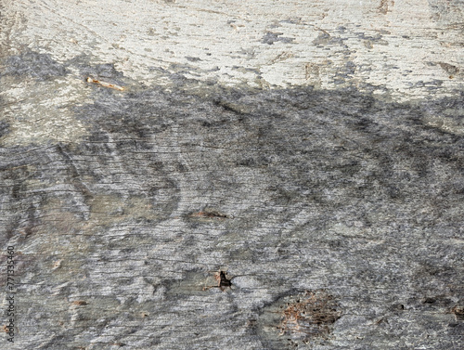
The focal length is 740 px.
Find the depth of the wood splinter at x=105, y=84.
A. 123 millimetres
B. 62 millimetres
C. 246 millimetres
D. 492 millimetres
D
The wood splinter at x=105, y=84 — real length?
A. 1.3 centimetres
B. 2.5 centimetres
B
